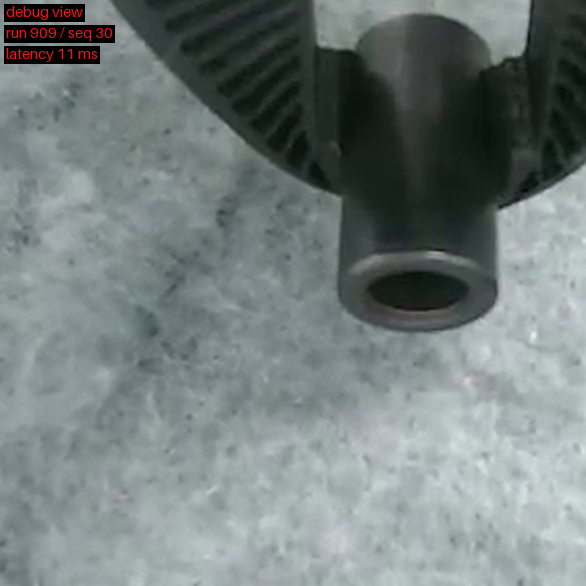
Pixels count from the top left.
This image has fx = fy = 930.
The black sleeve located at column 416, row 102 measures 2.0 cm across.
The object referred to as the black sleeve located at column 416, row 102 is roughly 4.1 cm long.
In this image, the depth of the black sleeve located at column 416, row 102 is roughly 11.5 cm.
